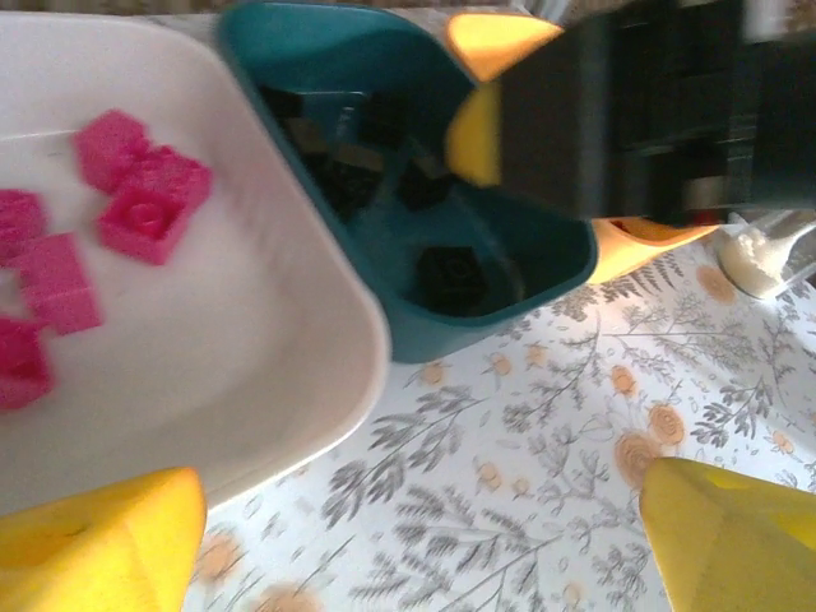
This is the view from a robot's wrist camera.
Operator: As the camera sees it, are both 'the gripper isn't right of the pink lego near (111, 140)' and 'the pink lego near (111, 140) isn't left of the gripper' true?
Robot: No.
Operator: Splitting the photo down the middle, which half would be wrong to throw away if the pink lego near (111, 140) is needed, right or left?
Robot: Left.
